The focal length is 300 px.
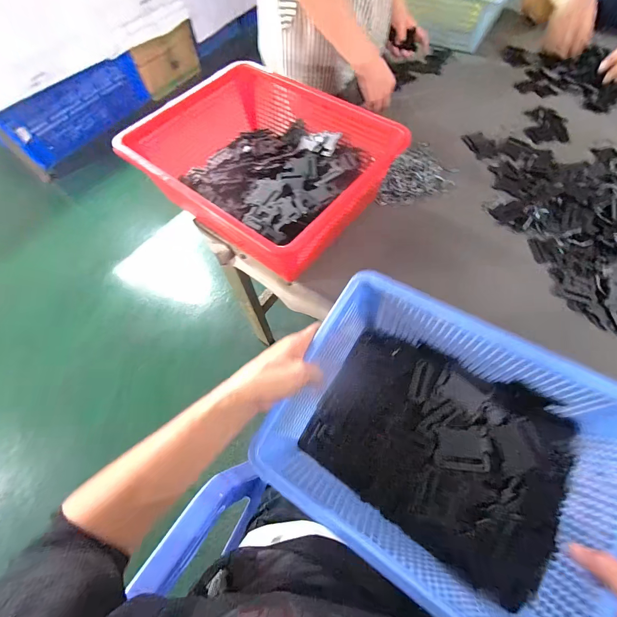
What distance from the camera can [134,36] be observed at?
1.815m

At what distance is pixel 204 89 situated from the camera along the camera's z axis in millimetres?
576

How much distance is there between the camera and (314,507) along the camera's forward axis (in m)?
0.270

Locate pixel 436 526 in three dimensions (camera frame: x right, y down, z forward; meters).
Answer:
(0.126, 0.214, 0.294)

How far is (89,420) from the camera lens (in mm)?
1147

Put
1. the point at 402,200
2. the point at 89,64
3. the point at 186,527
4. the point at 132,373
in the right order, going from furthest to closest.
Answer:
the point at 89,64, the point at 132,373, the point at 402,200, the point at 186,527

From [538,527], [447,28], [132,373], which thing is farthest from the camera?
[132,373]

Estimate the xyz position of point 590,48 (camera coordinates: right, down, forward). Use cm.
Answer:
(66.2, -61.2, 70.5)

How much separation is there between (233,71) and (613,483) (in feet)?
2.627

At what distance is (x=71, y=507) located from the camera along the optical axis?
0.263 meters

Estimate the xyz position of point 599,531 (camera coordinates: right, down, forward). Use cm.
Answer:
(24.4, 18.7, 25.1)

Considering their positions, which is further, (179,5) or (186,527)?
(179,5)

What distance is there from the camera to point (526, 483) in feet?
0.964

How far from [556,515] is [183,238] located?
1626 millimetres

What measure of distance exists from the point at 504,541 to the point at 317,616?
7.77 inches

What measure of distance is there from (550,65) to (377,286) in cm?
85.7

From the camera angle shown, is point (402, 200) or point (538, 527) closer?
point (538, 527)

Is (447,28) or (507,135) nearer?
(507,135)

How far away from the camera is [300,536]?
0.394 metres

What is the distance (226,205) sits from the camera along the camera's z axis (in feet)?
1.783

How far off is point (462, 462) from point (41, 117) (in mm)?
2574

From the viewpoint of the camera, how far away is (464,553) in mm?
283

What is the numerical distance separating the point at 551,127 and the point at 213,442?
88.9 cm
